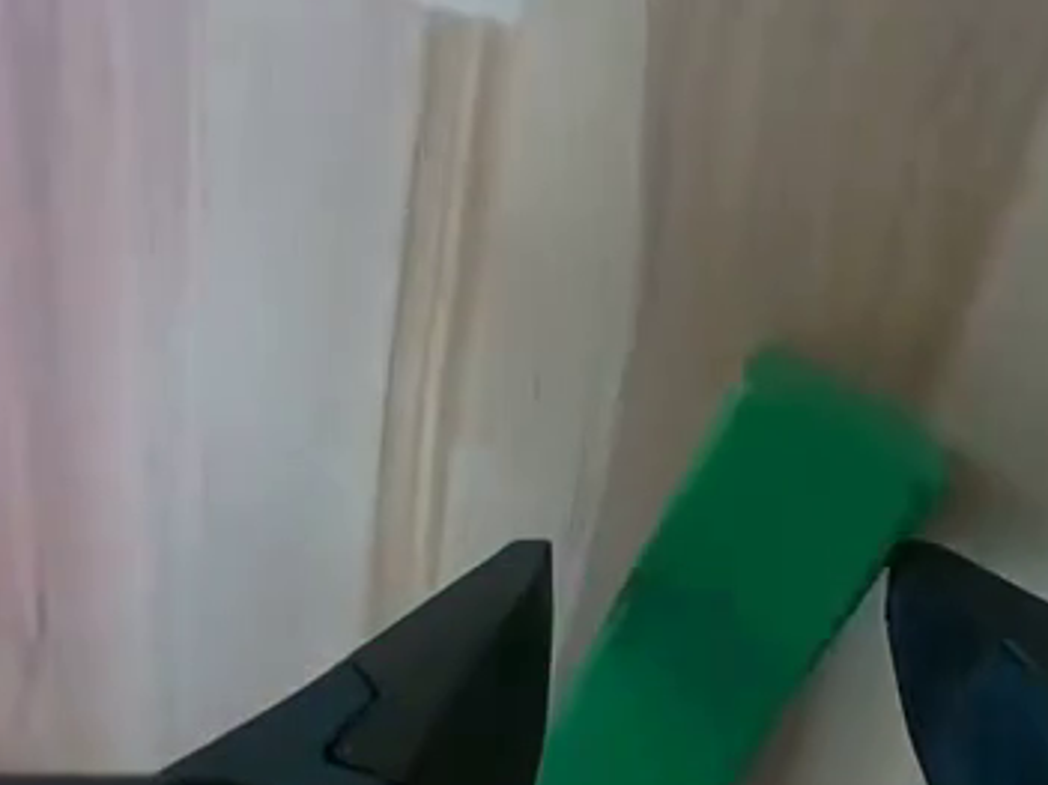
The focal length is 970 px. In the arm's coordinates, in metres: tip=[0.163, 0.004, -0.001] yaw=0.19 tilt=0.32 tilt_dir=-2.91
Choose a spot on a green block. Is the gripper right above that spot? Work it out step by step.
Green block: at (735, 622)
Spot straight below the gripper: (735, 586)
Error right in the picture ≈ 0.000 m
Error up in the picture ≈ -0.005 m
Picture right, in the arm's axes = (cos(yaw), sin(yaw)) = (cos(0.19), sin(0.19)) = (0.982, 0.189)
Picture up, in the arm's axes = (-sin(yaw), cos(yaw)) = (-0.189, 0.982)
Move = error right × picture right + error up × picture up = 0.000 × (0.982, 0.189) + (-0.005) × (-0.189, 0.982) = (0.001, -0.005) m
New position = tip + move = (0.163, 0.004) + (0.001, -0.005) = (0.164, -0.001) m
Length of the move = √(0.001² + (-0.005)²) = 0.005 m
Lined up (within 0.02 m)? 0.005 < 0.02, so yes
